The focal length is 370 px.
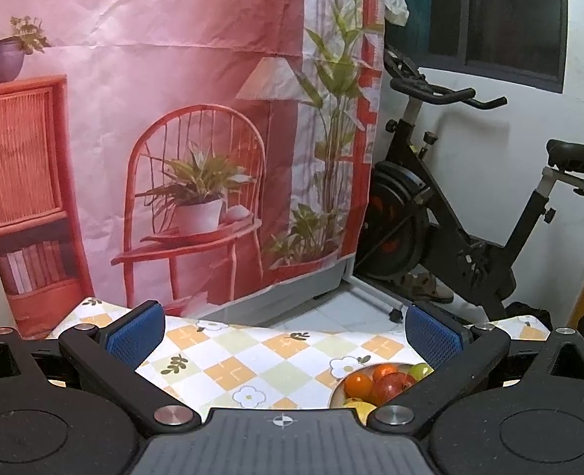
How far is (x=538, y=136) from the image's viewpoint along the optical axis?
3.946 ft

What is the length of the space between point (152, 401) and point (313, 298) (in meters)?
1.533

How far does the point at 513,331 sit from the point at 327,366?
387 mm

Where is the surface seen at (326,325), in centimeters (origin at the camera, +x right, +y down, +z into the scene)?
(13.4, 34.2, 142.5)

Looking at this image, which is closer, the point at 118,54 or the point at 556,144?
the point at 118,54

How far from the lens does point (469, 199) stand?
1.499 meters

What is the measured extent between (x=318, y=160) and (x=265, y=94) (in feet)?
1.045

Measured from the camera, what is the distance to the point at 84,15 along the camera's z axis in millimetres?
576

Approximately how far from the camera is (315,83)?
107.5cm

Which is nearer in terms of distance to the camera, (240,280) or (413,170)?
(240,280)

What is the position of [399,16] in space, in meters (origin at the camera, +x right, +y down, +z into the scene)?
(0.521, -1.045, 1.518)

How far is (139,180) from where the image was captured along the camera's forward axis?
32.04 inches

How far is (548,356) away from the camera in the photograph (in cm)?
7.2

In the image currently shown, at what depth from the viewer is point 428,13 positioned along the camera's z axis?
156.5 cm

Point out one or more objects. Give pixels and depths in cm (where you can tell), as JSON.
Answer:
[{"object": "pink printed backdrop", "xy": [171, 88], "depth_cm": 78.2}, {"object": "green fruit", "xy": [422, 371]}, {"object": "red apple", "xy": [393, 386]}, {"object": "bowl", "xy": [337, 391], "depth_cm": 46.5}, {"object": "exercise bike", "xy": [451, 251]}]

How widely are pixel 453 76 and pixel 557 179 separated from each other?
0.687 meters

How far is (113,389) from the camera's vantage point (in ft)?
0.223

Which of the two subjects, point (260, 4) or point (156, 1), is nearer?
point (156, 1)
